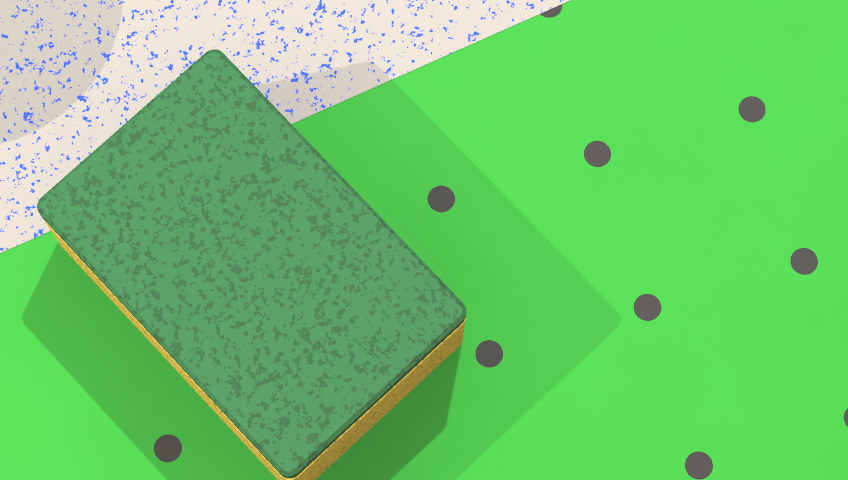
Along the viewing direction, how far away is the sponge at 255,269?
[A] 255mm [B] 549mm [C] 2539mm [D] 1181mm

B

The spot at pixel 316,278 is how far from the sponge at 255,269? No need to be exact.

15mm.

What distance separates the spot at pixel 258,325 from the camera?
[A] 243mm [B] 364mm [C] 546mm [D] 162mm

C

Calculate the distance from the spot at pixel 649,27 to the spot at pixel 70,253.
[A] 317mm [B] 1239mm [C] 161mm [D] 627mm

C

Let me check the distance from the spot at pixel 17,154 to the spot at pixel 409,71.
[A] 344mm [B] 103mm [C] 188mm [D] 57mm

B

